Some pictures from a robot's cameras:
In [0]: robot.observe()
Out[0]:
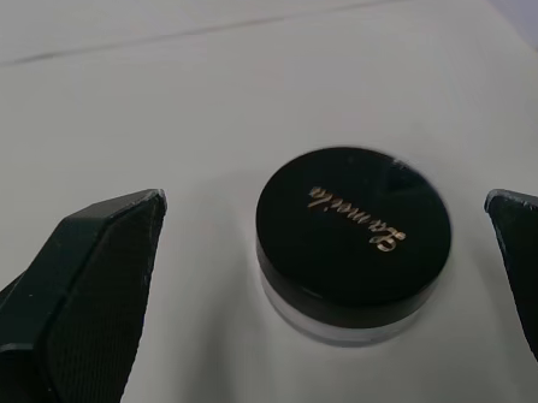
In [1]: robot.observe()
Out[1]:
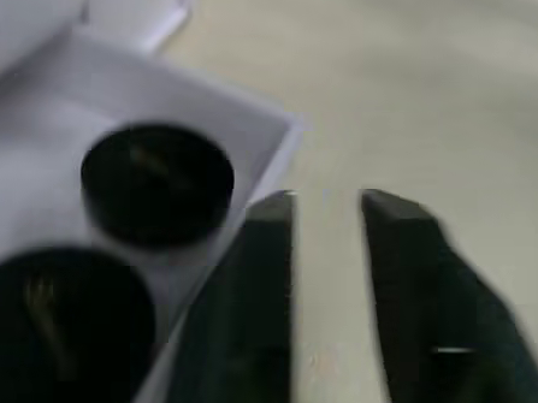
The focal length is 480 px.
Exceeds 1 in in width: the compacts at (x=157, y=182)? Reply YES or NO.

YES.

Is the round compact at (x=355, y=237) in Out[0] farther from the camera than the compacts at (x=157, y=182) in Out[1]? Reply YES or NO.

NO.

